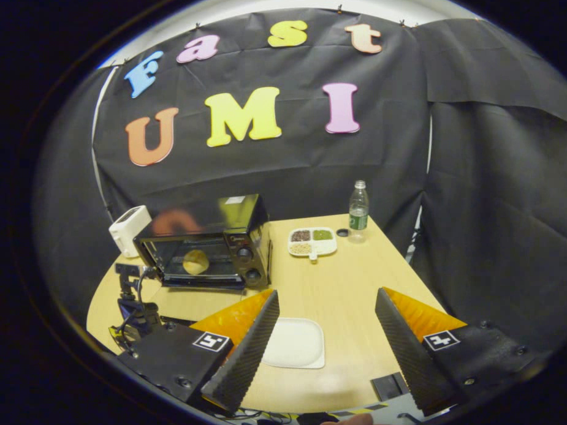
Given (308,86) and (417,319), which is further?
(308,86)

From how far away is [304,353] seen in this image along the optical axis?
0.286m

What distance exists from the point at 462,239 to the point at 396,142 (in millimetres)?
616

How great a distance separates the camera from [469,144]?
0.475 metres

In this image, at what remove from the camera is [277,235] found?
0.709 meters

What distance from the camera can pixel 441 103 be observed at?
21.66 inches

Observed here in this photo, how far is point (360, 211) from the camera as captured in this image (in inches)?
21.60

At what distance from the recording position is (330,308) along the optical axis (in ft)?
1.268

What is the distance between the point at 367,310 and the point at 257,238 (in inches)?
12.46

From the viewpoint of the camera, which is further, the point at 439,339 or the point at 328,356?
the point at 328,356

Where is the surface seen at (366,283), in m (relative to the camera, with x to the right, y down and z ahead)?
(0.204, 0.206, 0.433)

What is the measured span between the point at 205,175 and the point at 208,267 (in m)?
0.546

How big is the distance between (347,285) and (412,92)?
1054mm

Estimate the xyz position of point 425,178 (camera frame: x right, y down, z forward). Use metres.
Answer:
(0.717, -0.209, 0.797)

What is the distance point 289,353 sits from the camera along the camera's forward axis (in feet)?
0.953

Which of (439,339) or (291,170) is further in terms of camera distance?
(291,170)

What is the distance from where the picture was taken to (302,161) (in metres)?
0.873

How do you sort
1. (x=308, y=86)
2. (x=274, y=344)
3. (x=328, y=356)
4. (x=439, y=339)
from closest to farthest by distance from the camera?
1. (x=439, y=339)
2. (x=328, y=356)
3. (x=274, y=344)
4. (x=308, y=86)

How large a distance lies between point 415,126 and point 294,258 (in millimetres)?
897

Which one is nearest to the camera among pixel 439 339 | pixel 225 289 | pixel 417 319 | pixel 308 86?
pixel 439 339

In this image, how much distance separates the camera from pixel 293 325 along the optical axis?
0.359m

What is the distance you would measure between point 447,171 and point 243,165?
953 millimetres

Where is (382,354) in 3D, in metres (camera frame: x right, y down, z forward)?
(0.168, 0.313, 0.240)
